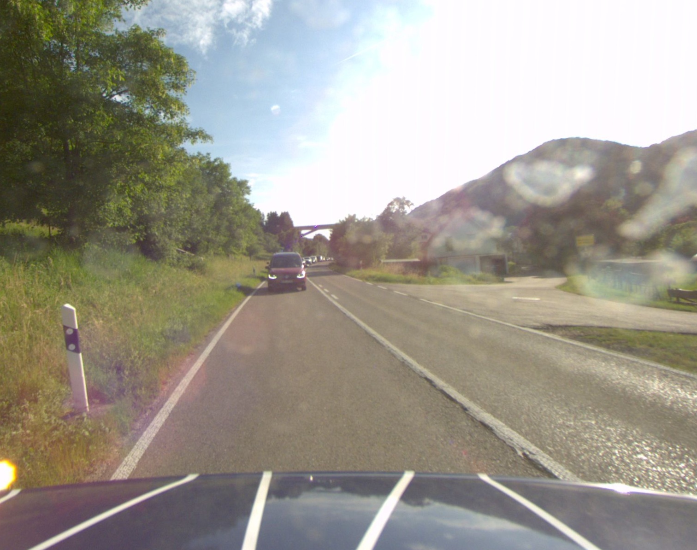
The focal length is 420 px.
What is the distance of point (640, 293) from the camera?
77.4 feet

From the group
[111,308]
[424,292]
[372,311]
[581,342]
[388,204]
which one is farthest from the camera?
[388,204]

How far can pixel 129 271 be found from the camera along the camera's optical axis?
13.7m

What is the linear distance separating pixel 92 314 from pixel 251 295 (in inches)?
388

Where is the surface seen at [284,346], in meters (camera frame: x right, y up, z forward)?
(-1.24, -1.32, 7.70)

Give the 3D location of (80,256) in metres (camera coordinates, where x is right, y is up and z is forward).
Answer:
(-8.82, 0.59, 12.35)

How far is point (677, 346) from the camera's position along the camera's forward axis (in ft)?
26.2

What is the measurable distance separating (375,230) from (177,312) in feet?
102

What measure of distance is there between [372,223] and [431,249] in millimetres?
16921

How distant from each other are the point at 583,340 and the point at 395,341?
3.46m

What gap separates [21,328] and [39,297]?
9.89 ft

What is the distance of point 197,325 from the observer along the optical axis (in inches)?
365

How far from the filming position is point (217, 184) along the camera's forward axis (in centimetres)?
4225

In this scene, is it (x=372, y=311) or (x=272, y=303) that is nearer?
(x=372, y=311)

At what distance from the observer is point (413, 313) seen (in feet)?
39.1

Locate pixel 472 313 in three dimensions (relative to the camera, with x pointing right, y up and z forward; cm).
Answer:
(306, -98, 1181)

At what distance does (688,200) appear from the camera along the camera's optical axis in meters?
82.2

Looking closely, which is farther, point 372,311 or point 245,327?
point 372,311

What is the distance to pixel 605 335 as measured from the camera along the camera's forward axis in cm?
946

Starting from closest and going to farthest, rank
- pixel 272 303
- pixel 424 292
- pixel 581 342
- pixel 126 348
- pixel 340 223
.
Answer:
pixel 126 348, pixel 581 342, pixel 272 303, pixel 424 292, pixel 340 223

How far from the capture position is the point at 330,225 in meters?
74.8

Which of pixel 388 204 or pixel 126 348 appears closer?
pixel 126 348

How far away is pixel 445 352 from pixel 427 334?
5.45 ft
